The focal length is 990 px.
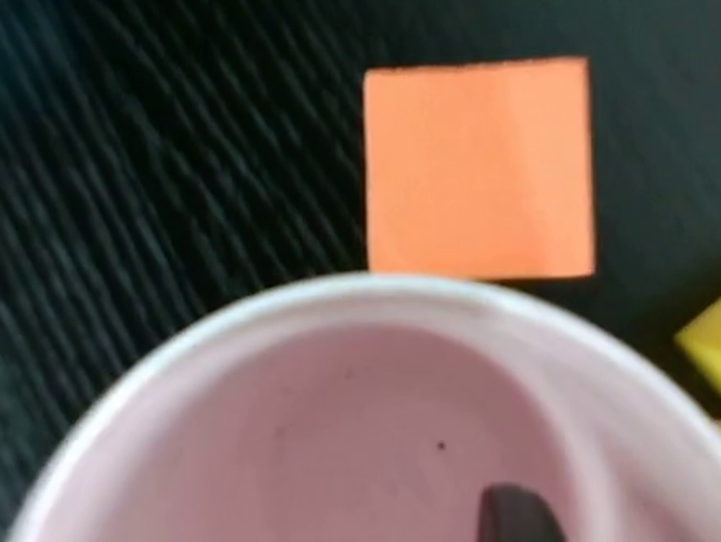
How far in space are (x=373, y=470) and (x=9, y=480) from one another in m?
0.087

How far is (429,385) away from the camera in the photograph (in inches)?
8.50

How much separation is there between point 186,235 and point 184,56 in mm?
41

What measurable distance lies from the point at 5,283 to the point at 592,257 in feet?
0.443

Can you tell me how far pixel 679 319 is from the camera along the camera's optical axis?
0.224 metres

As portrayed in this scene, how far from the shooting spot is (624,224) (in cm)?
22.5

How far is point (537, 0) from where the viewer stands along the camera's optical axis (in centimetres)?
22.5

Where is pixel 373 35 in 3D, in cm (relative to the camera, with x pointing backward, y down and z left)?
(-22.6, -5.3, -0.3)

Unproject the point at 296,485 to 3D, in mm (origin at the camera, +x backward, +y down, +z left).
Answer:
(-221, 48, 14)

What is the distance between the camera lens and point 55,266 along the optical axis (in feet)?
0.755

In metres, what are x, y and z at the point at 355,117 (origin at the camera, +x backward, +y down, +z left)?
(-0.227, -0.035, 0.001)

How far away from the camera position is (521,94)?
0.724ft

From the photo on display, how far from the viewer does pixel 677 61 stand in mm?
224

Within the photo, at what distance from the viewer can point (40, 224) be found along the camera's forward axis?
23.0 cm

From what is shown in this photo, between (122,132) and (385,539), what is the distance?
11.1 centimetres

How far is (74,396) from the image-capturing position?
0.230 meters

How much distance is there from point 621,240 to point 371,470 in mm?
75

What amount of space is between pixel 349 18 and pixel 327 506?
110 mm
